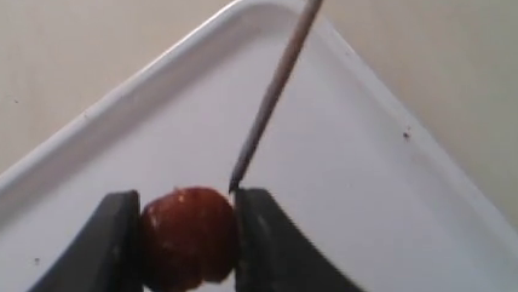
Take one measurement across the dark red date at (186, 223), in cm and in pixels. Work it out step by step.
Actual size: about 1.8 cm
Opposite edges: (183, 188), (192, 288)
Size in pixels = sqrt((192 - 183)^2 + (288 - 188)^2) = 100 px
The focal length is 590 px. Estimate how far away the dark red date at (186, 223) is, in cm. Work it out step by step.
Distance from the camera = focal length * actual size / size in pixels = 590 * 1.8 / 100 = 10.6 cm
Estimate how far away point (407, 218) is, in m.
0.249
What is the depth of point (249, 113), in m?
0.271
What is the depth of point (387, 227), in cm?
24.9
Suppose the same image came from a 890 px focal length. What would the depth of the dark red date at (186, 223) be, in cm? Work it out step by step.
Distance from the camera = focal length * actual size / size in pixels = 890 * 1.8 / 100 = 16.0 cm
